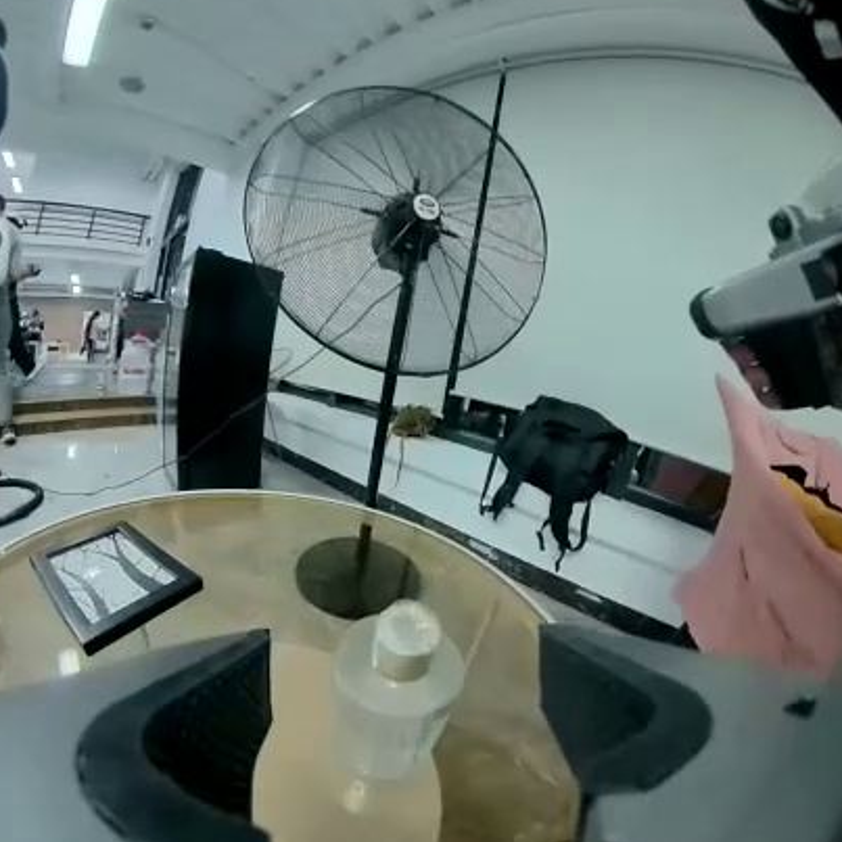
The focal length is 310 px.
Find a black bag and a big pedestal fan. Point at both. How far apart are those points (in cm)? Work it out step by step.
Black bag: at (558, 448), depth ≈ 109.3 cm
Big pedestal fan: at (395, 230), depth ≈ 66.6 cm
Difference across the image ≈ 77.2 cm
Depth difference = 109.3 - 66.6 = 42.7 cm
Distance = √(difference across the image² + depth difference²) = √(77.2² + 42.7²) = 88.2 cm
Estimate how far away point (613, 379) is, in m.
1.14
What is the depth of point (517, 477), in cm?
120.3
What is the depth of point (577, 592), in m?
1.14
